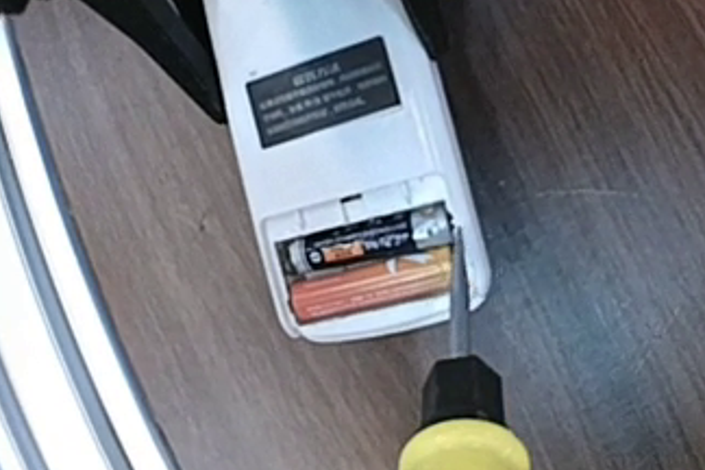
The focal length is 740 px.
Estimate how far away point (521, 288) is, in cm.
20.0
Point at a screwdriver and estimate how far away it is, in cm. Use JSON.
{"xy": [462, 468], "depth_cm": 9.0}
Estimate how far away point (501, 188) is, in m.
0.206
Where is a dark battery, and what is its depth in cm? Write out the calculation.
Pixel: (399, 233)
Edges: (286, 258), (448, 223)
Apparent size = √((448 − 286)² + (258 − 223)²) = 166 px
Actual size ≈ 4.1 cm
Depth = focal length × actual size / apparent size = 740 × 4.1 / 166 = 18.3 cm
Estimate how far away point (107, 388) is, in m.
0.193
